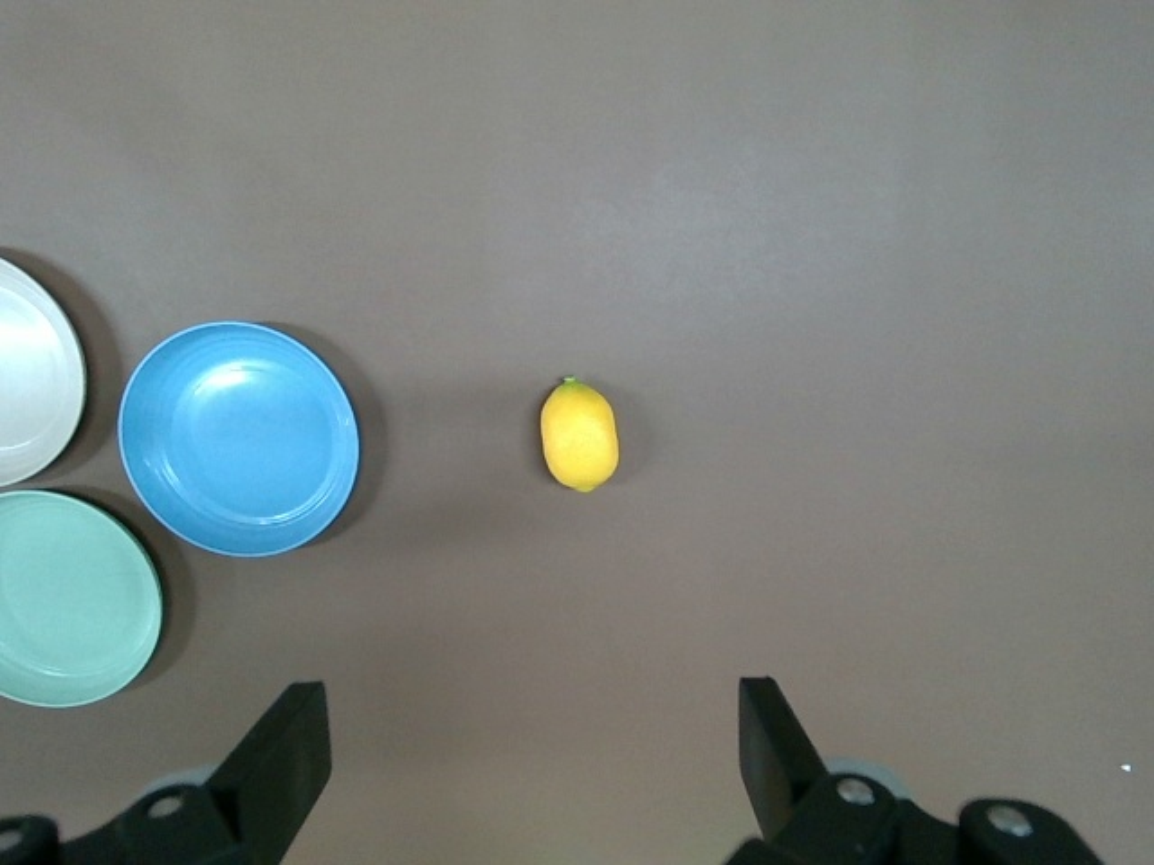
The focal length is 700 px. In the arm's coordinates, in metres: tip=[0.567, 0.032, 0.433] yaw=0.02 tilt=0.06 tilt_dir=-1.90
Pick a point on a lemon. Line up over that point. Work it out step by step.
Lemon: at (579, 431)
Spot straight below the gripper: (572, 430)
Error right in the picture ≈ 0.005 m
Error up in the picture ≈ -0.001 m
Picture right, in the arm's axes = (cos(yaw), sin(yaw)) = (cos(0.02), sin(0.02)) = (1.000, 0.020)
Picture up, in the arm's axes = (-sin(yaw), cos(yaw)) = (-0.020, 1.000)
Move = error right · picture right + error up · picture up = 0.005 · (1.000, 0.020) + (-0.001) · (-0.020, 1.000) = (0.005, -0.001) m
Goal = tip + move = (0.567, 0.032) + (0.005, -0.001) = (0.572, 0.031) m
Distance to move = √(0.005² + (-0.001)²) = 0.005 m
Already lined up (within 0.02 m)? 0.005 < 0.02, so yes
